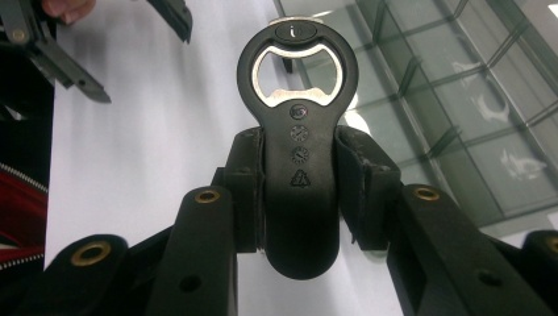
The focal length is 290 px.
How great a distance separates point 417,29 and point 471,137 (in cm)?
9.5

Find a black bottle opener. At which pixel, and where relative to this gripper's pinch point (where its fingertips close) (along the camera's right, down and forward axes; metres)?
(299, 163), offset (-0.003, -0.005, -0.026)

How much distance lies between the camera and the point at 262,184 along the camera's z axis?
86mm

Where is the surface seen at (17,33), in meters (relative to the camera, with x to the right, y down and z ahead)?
(-0.138, -0.066, 0.151)

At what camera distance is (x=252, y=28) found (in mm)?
253

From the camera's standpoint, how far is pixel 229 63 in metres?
0.24

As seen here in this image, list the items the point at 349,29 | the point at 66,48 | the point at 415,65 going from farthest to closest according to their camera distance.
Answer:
the point at 66,48 > the point at 349,29 > the point at 415,65

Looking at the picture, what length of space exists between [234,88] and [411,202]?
19.0 cm

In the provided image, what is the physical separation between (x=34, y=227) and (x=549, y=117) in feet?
1.31

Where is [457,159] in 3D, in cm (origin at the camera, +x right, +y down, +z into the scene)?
(10.2, 0.1, 16.2)

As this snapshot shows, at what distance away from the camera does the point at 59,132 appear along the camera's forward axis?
251 millimetres

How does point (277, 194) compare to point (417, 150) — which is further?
point (417, 150)

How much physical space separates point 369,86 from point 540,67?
0.320 ft

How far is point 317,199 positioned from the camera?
0.08 metres

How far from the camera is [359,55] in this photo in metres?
0.22

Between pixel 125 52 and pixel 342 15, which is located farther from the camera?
pixel 125 52

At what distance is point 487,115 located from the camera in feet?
0.62

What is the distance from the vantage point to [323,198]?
84mm
